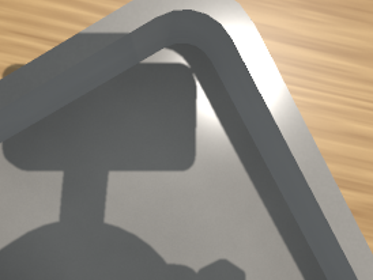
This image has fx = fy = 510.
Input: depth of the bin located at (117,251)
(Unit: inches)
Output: 8.6 inches.
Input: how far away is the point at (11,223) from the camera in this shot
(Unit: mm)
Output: 216 millimetres.
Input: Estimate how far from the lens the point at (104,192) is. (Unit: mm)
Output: 216 millimetres.
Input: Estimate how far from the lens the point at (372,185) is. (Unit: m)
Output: 0.220 metres.
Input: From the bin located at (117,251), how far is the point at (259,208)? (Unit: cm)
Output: 6.4 centimetres.
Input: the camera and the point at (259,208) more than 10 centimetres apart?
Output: Yes.
